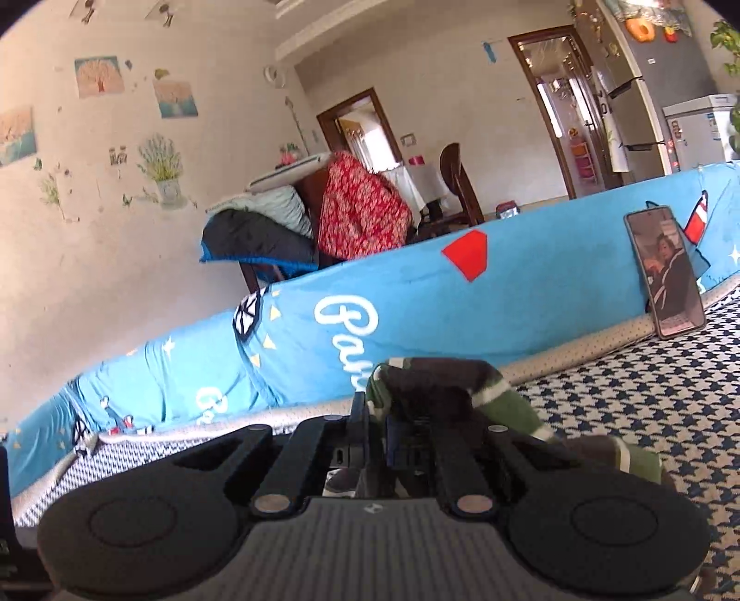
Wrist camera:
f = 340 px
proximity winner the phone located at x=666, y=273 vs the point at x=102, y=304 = the phone located at x=666, y=273
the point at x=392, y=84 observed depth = 3.4 m
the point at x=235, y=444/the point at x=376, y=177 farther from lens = the point at x=376, y=177
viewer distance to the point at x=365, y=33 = 3.0 m
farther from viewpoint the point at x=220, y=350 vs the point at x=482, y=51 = the point at x=482, y=51
